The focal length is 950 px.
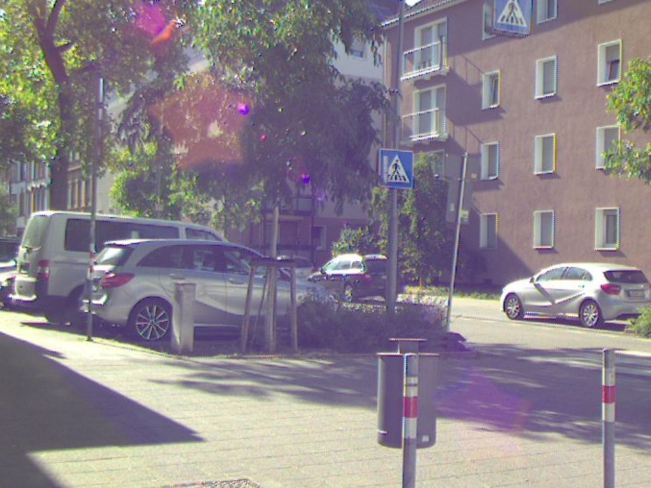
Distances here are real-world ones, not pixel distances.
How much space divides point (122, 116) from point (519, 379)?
22.7ft

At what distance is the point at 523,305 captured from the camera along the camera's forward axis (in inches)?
916

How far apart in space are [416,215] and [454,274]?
349 centimetres

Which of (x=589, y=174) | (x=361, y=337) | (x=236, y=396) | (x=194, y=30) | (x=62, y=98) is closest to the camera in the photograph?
(x=236, y=396)

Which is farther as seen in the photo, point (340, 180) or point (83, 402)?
point (340, 180)

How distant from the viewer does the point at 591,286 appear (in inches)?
826

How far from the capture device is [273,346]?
43.4ft

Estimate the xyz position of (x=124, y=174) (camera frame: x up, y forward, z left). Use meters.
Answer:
(3.39, 48.46, 10.13)

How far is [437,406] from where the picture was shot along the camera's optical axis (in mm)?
8334

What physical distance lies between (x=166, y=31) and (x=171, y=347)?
1012 cm

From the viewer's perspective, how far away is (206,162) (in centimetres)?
1407

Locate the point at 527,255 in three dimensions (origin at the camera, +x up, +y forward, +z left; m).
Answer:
(-0.42, 36.10, -7.78)

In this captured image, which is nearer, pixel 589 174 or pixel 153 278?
pixel 153 278

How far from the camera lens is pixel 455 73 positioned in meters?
40.4

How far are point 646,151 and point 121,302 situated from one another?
1127 cm

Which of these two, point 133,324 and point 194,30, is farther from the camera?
point 133,324

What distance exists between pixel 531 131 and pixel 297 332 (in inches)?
944

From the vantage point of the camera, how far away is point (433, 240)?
37.0 metres

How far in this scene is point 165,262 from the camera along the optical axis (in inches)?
575

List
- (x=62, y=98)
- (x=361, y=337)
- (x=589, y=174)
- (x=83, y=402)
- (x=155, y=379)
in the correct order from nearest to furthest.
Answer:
(x=83, y=402), (x=155, y=379), (x=361, y=337), (x=62, y=98), (x=589, y=174)

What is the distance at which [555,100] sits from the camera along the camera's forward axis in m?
34.9

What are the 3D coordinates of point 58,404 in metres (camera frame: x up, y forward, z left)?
(-1.25, 7.74, 2.15)

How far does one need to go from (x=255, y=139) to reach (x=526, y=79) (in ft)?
81.5
